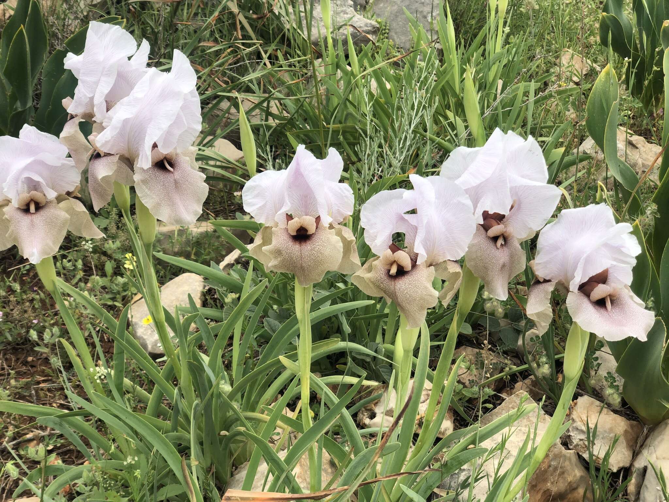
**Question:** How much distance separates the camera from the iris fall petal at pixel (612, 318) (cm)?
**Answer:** Approx. 64.5 cm

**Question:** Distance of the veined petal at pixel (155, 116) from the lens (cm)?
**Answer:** Approx. 68.3 cm

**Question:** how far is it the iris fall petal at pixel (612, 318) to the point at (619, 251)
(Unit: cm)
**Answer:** Approx. 5.4 cm

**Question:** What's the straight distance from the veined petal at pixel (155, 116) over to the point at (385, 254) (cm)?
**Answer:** Approx. 22.8 cm

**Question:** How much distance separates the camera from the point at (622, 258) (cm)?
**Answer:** Approx. 63.6 cm

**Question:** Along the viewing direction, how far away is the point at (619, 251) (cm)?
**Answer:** Approx. 63.5 cm

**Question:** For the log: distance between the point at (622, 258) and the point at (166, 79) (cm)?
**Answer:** Approx. 40.6 cm

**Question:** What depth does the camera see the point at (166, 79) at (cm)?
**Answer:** Approx. 69.2 cm

